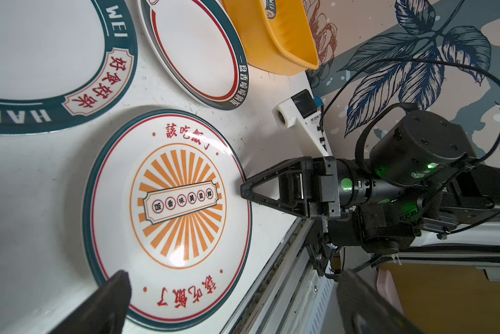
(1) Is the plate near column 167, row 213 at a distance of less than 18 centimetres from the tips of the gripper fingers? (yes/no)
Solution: Yes
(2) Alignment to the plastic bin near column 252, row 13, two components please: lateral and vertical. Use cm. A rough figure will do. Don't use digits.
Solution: Three centimetres to the right and twelve centimetres up
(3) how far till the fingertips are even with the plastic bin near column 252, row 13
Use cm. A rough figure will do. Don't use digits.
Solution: Thirty-two centimetres
